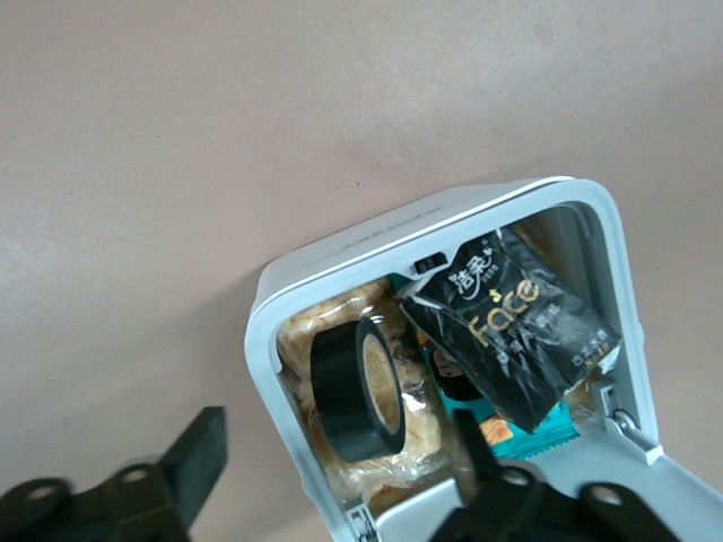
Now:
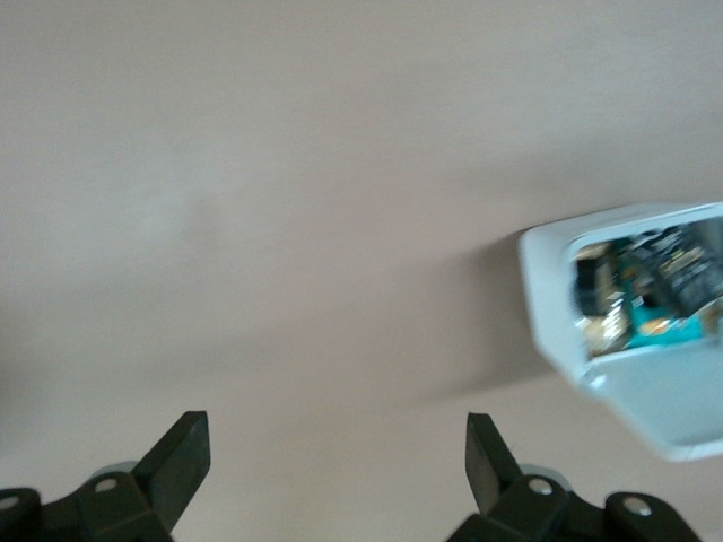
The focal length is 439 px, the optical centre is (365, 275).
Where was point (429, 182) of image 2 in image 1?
[69, 202]
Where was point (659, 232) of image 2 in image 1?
[449, 255]
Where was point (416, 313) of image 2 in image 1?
[113, 437]
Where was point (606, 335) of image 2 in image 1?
[403, 465]
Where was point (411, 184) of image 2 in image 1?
[32, 211]
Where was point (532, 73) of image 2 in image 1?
out of view
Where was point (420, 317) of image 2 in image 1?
[124, 443]
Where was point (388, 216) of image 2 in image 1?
out of view
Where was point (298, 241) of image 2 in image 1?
out of view
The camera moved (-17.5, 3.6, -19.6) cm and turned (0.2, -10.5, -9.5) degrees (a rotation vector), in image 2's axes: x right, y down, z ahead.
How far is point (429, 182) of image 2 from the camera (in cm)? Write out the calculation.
Match in image 1: (69, 202)
Lens distortion: small
With the camera's turn undone = (69, 202) rotated by (-0.2, 10.5, 9.5) degrees = (188, 173)
Disparity in x = 188 - 429 = -241 px
Pixels from centre = 188 - 365 = -177 px
Depth = (focal length · move right - pixels from centre · move ahead) / disparity = (439 · (-17.5) - (-177) · (-19.6)) / (-241) = (-7682.5 - 3469.2) / (-241) = -11151.7 / (-241) = 46.3 cm
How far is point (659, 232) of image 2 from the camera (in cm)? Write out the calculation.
Match in image 1: (449, 255)
Lens distortion: small
With the camera's turn undone = (449, 255) rotated by (-0.2, 10.5, 9.5) degrees = (538, 277)
Disparity in x = 538 - 659 = -121 px
Pixels from centre = 538 - 365 = 173 px
Depth = (focal length · move right - pixels from centre · move ahead) / disparity = (439 · (-17.5) - 173 · (-19.6)) / (-121) = (-7682.5 - (-3390.8)) / (-121) = -4291.7 / (-121) = 35.5 cm
